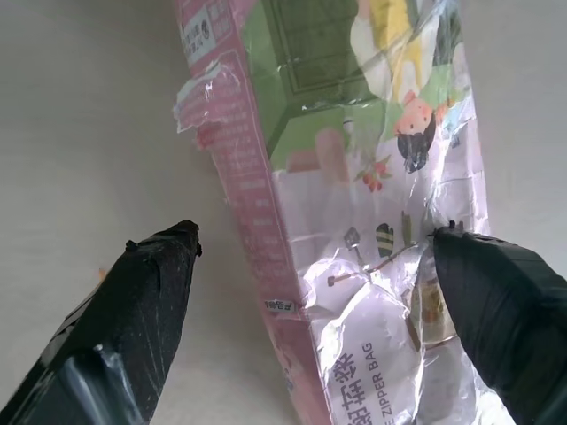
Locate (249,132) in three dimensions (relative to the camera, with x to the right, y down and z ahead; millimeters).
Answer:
(-6, -17, 75)

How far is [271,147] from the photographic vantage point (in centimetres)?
7.5

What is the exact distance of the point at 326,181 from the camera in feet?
0.257

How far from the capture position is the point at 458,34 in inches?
3.55

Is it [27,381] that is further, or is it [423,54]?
[423,54]

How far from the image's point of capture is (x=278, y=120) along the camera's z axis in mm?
72

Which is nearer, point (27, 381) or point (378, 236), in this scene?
point (27, 381)

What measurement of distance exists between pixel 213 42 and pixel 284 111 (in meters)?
0.022

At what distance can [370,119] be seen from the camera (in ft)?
0.259

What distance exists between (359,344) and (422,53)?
73 mm

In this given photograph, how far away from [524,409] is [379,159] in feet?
0.188

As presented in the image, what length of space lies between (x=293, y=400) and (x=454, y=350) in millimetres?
52

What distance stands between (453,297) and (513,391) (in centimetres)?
2.7

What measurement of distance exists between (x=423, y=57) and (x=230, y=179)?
55 mm

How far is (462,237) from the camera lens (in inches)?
3.52

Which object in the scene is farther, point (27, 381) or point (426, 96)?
point (426, 96)

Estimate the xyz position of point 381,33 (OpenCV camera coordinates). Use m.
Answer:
(0.022, -0.039, 0.075)

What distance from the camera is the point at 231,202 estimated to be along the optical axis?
0.090 metres

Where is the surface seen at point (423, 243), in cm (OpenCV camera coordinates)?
(4.0, 0.9, 9.6)

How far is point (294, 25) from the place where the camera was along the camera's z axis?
0.228 feet

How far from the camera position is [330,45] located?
2.84 inches
